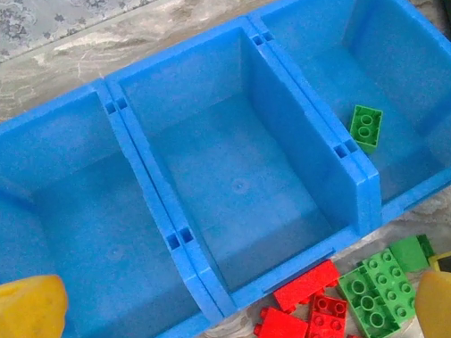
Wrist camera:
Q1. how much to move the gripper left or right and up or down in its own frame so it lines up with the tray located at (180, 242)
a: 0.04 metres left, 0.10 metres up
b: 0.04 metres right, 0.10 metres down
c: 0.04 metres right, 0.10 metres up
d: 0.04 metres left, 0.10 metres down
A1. d

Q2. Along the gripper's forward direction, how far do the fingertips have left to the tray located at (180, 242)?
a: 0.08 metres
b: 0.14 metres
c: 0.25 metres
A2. b

